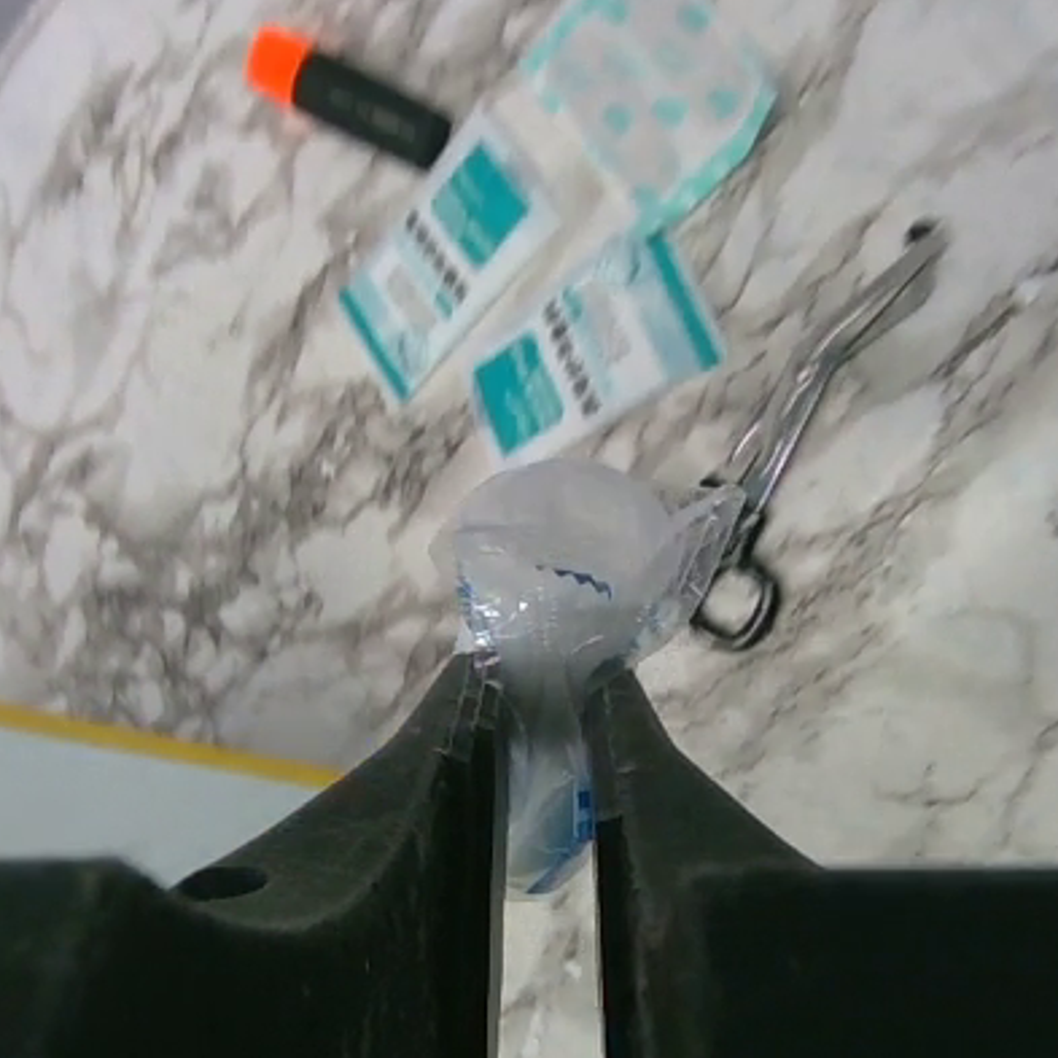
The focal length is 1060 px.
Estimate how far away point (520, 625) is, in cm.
12.9
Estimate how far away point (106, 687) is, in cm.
54.1
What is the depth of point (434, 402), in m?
0.41
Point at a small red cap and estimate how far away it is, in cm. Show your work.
Position in the image: (278, 52)
Edge pixels: (262, 92), (288, 30)
Size in pixels = sqrt((288 - 262)^2 + (92 - 30)^2) = 67 px
Real size: about 2.7 cm
Distance from the camera = focal length * real size / size in pixels = 1060 * 2.7 / 67 = 42.7 cm
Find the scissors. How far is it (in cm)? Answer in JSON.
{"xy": [771, 437], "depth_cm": 33.3}
